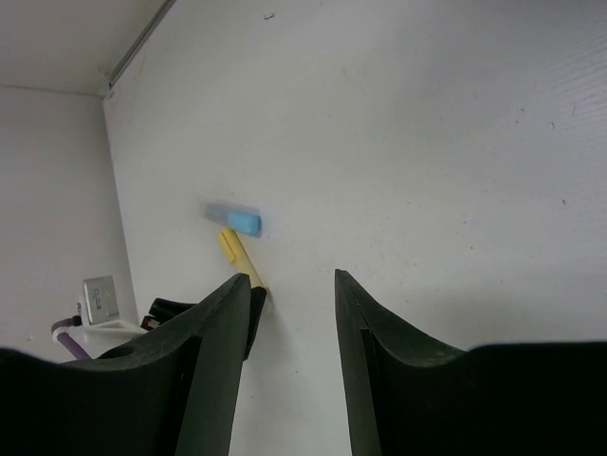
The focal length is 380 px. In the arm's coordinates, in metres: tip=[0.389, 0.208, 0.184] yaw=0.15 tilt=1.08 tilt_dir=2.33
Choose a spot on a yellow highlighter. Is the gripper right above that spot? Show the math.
Yellow highlighter: at (230, 244)
Going straight down, the gripper lands at: (463, 247)
Gap right in the picture ≈ -0.264 m
Gap up in the picture ≈ -0.015 m
Picture right, in the arm's axes = (cos(yaw), sin(yaw)) = (cos(0.15), sin(0.15)) = (0.989, 0.149)
Picture up, in the arm's axes = (-sin(yaw), cos(yaw)) = (-0.149, 0.989)
Move = gap right × picture right + gap up × picture up = -0.264 × (0.989, 0.149) + (-0.015) × (-0.149, 0.989) = (-0.259, -0.054) m
Target = tip + move = (0.389, 0.208) + (-0.259, -0.054) = (0.130, 0.154) m
Length of the move = √((-0.259)² + (-0.054)²) = 0.265 m
Lined up (within 0.02 m)? 0.265 ≥ 0.02, so no
